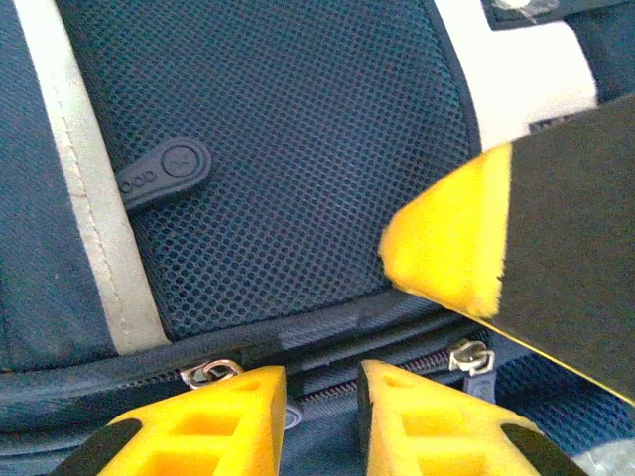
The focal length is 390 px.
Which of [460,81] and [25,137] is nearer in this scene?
[25,137]

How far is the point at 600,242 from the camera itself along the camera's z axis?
0.201 feet

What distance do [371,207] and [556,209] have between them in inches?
1.76

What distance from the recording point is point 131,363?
8.3 cm

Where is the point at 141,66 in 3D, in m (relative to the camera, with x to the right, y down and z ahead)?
(-0.044, -0.044, 0.099)

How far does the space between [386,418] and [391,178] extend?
6.2 cm

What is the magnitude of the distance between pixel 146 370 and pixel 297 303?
0.118 ft

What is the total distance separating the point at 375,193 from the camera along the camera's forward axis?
103mm

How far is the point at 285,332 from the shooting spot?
91mm

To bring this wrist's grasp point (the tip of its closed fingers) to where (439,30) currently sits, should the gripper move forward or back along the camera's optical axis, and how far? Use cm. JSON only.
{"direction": "forward", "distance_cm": 2.1}

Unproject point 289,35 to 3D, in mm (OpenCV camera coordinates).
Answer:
(-7, -58, 110)

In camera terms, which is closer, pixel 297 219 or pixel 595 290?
pixel 595 290

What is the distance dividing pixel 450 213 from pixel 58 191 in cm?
8.3

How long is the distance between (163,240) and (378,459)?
0.064 meters

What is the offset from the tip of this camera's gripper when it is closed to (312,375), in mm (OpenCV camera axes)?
(-1, -1, 2)

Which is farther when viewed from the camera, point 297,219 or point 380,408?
point 297,219

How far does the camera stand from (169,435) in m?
0.062

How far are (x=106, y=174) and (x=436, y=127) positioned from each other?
3.34 inches

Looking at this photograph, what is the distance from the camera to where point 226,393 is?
0.246 feet

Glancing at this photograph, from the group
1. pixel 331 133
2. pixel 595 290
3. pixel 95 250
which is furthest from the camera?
pixel 331 133

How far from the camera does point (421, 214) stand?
86 mm

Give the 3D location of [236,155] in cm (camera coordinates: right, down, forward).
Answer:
(-1.9, -2.1, 9.9)

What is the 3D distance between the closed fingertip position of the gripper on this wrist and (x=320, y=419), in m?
0.016

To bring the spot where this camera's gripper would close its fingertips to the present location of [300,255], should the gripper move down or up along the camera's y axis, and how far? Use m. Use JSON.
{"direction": "up", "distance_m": 0.031}

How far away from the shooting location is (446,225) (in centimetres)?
7.8

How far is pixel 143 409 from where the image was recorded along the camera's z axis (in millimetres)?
70

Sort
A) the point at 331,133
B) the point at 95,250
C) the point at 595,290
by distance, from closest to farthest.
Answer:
1. the point at 595,290
2. the point at 95,250
3. the point at 331,133
